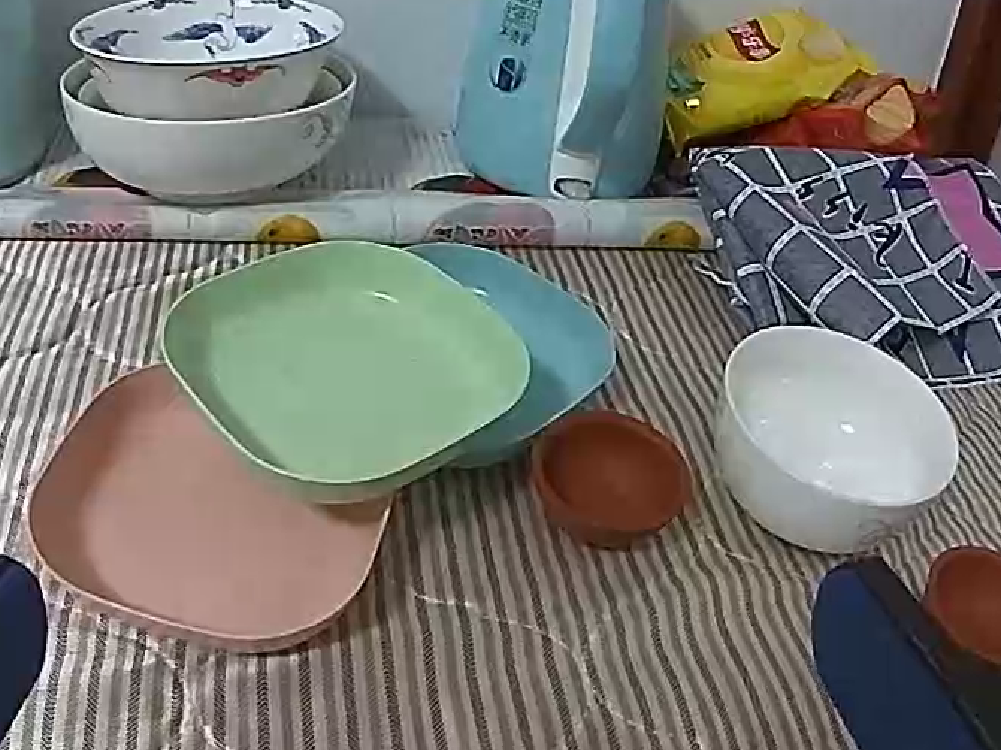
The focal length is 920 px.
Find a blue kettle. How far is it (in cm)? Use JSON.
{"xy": [565, 38], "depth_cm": 55.8}
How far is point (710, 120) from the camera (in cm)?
64.8
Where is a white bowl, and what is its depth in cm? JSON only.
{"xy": [837, 435], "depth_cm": 43.2}
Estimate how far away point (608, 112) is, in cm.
53.2
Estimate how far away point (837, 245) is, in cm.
53.7
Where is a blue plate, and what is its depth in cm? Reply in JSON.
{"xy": [552, 321], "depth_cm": 49.2}
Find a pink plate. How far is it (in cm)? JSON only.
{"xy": [194, 547], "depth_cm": 36.3}
